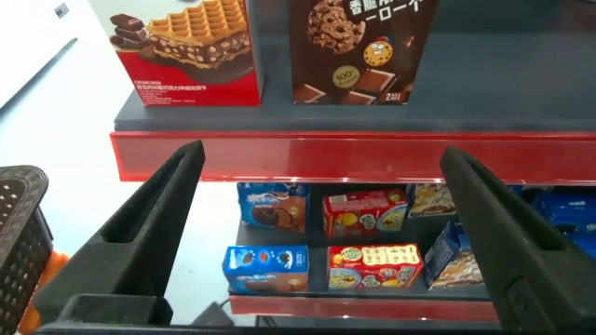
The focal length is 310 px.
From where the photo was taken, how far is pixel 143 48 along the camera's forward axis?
0.688 feet

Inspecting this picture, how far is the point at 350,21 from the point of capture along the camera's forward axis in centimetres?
19.3

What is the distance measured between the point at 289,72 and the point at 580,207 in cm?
53.2

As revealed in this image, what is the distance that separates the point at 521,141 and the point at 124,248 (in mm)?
259

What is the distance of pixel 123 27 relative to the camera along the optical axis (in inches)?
7.91

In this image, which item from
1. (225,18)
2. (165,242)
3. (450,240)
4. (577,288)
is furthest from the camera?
(450,240)

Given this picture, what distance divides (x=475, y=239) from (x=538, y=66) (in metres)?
0.258

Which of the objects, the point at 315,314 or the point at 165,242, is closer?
the point at 165,242

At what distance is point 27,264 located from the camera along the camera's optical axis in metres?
0.270

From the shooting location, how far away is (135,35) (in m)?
0.204

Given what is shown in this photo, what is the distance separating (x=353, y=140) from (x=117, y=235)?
0.177 meters

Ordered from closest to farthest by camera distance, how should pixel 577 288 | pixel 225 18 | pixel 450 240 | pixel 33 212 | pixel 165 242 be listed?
pixel 577 288, pixel 165 242, pixel 225 18, pixel 33 212, pixel 450 240

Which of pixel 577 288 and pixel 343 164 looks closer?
pixel 577 288

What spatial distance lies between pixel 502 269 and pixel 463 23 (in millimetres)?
315

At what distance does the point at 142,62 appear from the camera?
21.7 cm

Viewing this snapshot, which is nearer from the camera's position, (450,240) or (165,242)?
(165,242)

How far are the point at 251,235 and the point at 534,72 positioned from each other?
0.493m

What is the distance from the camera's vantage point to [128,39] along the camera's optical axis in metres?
0.207

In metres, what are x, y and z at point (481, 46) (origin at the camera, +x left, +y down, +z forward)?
(-0.179, -0.122, 0.293)

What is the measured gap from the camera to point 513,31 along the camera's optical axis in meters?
0.307

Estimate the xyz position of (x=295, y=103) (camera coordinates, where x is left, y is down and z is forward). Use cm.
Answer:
(0.2, -5.4, 24.2)

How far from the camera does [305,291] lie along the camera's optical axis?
514 mm

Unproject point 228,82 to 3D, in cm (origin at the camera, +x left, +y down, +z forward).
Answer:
(5.1, -6.6, 22.4)
